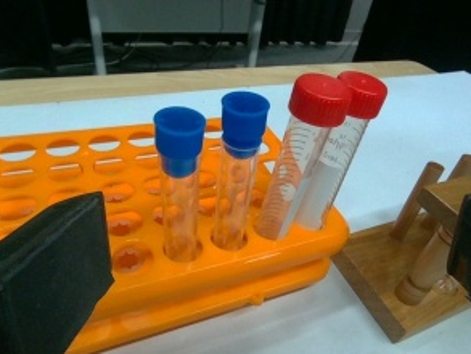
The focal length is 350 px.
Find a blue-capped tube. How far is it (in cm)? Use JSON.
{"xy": [179, 121], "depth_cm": 11.0}
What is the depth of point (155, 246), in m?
0.155
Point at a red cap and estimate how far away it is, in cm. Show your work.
Pixel: (320, 94)
Edges: (293, 91), (345, 108)
Size in the image = sqrt((345 - 293)**2 + (108 - 91)**2) = 55 px
Real size ~ 1.9 cm
Distance = focal length * real size / size in the image = 350 * 1.9 / 55 = 12.1 cm
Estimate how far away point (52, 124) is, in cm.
29.3
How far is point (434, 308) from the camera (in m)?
0.192
